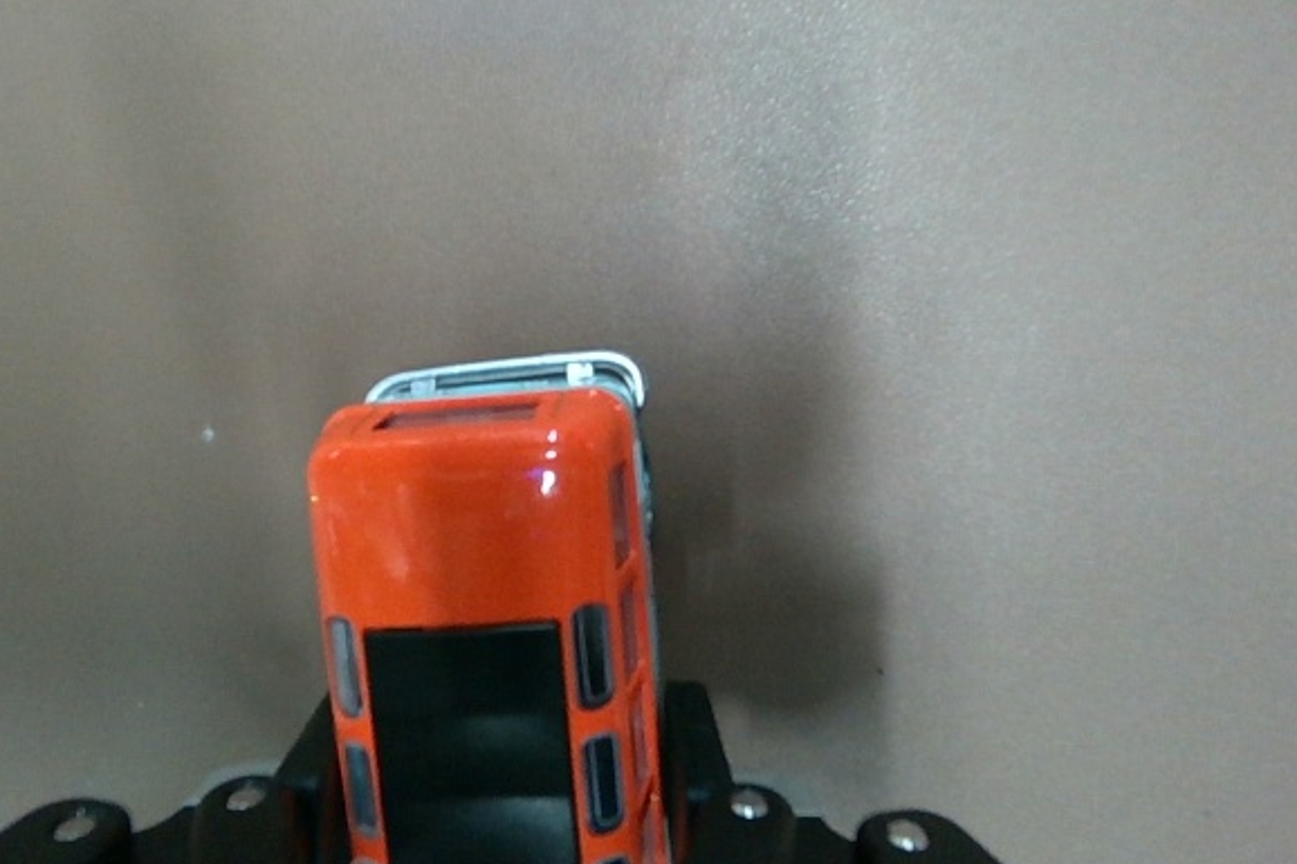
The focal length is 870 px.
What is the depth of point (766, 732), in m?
0.17
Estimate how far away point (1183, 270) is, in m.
0.15
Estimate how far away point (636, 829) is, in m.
0.12
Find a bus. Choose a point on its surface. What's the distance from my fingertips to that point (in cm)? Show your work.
Where the fingertips would meet: at (527, 728), depth ≈ 16.4 cm
Bus: at (481, 492), depth ≈ 10.8 cm
Forward = object depth - fingertip depth = 10.8 - 16.4 = -5.6 cm
Right of the fingertips ≈ -0.2 cm
Down from the fingertips ≈ -5.0 cm
Total distance = √(forward² + right² + down²) = √((-5.6)² + (-0.2)² + (-5.0)²) = 7.5 cm
